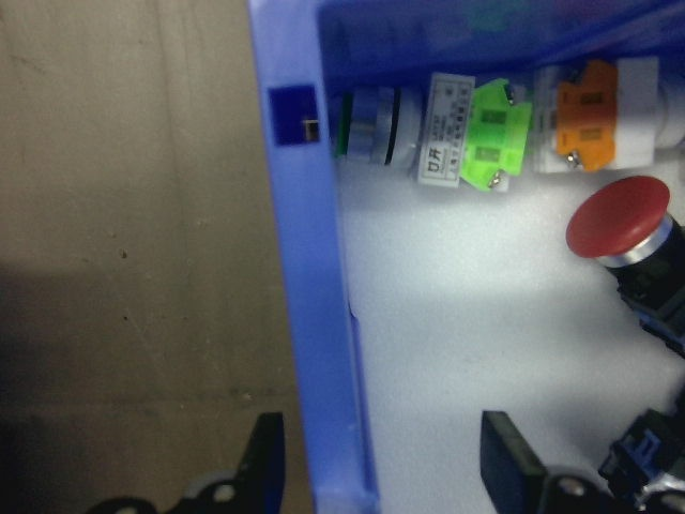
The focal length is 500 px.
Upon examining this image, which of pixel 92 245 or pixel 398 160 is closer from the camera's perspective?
pixel 398 160

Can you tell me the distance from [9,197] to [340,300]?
20.2 centimetres

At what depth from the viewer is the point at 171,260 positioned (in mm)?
228

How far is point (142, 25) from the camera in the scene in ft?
0.672

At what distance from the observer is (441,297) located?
8.10 inches

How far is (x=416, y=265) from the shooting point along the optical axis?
203 millimetres

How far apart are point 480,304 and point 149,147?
0.517 ft

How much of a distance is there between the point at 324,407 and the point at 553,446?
0.552ft

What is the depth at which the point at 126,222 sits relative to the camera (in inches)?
8.81

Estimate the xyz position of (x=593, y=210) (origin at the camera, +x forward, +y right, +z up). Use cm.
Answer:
(18.4, 9.1, 1.7)

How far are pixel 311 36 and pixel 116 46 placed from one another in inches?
6.43

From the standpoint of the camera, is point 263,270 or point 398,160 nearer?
point 398,160

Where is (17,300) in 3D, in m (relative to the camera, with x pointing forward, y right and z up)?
(0.232, -0.155, -0.021)

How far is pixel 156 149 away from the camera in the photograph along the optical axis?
8.53 inches

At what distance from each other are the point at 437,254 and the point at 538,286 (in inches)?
1.77

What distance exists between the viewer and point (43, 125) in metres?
0.214

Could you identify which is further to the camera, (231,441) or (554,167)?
(231,441)

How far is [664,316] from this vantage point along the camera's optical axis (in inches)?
6.88

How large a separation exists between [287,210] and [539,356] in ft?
0.537

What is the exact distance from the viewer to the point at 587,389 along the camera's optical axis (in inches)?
8.49

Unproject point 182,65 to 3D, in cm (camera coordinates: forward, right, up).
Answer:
(20.9, -6.9, 8.0)
